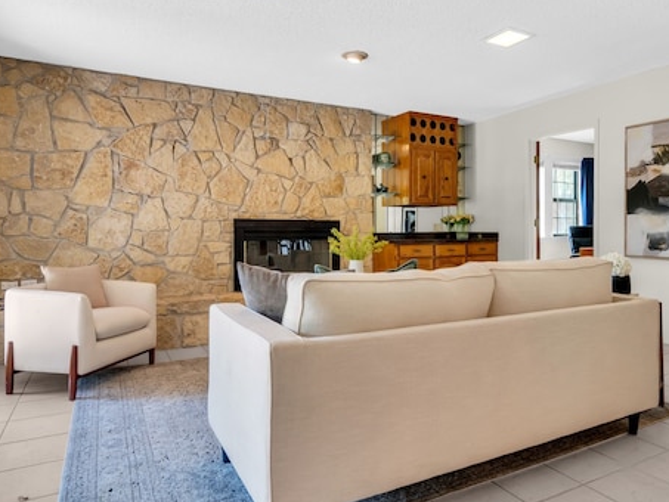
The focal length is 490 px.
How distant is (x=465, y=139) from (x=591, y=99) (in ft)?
6.32

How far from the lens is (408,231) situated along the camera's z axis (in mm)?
6120

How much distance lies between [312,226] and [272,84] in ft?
5.05

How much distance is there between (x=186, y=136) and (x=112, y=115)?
0.65 m

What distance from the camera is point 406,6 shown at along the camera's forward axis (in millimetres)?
3043

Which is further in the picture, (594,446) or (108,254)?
(108,254)

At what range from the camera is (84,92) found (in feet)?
14.6

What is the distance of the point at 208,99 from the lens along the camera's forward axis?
16.1 ft

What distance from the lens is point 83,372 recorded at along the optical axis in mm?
3035

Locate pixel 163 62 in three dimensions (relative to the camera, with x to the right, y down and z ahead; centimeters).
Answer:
(-142, -157, 417)

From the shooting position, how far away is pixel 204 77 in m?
4.57

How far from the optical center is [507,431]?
183 cm

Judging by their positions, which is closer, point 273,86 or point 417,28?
point 417,28

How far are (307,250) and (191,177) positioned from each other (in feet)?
4.72

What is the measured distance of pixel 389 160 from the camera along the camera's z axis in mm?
5688

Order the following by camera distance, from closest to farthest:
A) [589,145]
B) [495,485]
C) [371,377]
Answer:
[371,377]
[495,485]
[589,145]

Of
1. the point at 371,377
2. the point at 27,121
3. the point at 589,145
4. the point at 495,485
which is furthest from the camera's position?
the point at 589,145

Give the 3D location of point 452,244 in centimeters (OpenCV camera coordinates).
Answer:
(140, -8, 572)

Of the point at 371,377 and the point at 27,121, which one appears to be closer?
the point at 371,377

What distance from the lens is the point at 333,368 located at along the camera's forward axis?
149 cm

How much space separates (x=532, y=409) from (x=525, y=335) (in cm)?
30

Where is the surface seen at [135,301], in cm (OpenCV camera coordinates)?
(-148, 38, 374)

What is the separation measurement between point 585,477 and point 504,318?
75 centimetres
